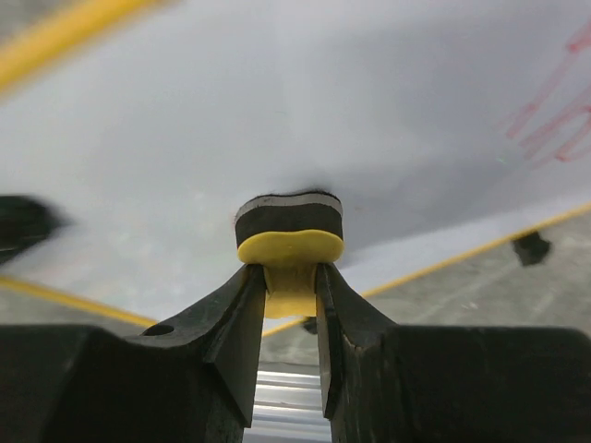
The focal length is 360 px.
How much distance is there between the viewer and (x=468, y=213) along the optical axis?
0.167 m

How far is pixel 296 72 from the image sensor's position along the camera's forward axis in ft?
0.299

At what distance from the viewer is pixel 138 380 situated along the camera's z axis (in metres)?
0.044

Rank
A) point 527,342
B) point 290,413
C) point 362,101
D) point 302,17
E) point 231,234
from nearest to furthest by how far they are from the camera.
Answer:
point 527,342
point 302,17
point 362,101
point 231,234
point 290,413

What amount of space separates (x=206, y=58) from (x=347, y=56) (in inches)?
1.38

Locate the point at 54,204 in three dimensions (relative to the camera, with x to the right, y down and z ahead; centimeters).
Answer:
(-7.1, -0.4, 10.3)

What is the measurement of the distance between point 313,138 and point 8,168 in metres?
0.079

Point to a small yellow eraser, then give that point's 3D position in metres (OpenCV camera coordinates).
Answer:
[288,247], at (-0.005, 0.009, 0.121)

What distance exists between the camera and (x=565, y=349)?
0.033 meters

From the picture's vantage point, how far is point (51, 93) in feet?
0.254

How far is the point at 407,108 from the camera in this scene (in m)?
0.108

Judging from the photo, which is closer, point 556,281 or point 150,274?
point 150,274

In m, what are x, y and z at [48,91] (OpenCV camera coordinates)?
(-0.055, -0.027, 0.077)

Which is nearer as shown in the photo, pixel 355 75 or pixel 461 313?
pixel 355 75

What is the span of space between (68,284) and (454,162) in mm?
151

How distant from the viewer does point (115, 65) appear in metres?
0.077

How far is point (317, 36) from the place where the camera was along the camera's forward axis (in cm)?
8.5

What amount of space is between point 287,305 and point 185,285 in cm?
4.6
